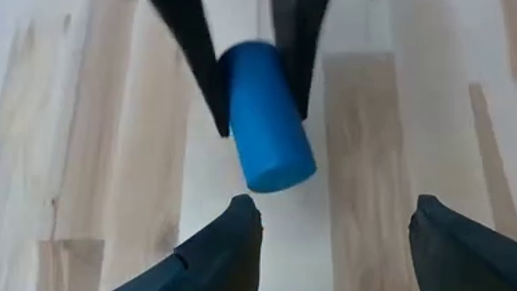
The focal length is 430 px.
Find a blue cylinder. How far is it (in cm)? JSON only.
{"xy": [273, 147], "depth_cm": 18.5}
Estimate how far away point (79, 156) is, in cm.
26.9
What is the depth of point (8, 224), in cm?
25.6
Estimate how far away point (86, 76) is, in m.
0.290
